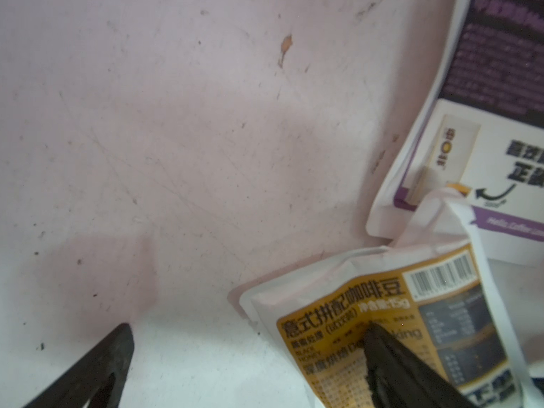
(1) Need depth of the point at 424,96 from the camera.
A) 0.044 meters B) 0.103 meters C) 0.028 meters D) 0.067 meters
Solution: B
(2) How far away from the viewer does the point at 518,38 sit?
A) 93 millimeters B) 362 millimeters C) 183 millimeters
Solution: A
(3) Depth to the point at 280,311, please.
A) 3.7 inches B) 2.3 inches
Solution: A
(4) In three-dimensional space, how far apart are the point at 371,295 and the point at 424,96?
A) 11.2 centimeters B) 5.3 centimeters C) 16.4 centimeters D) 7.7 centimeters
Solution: D
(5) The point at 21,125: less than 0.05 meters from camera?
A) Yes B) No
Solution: B
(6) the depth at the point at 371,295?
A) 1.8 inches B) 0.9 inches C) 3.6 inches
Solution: C
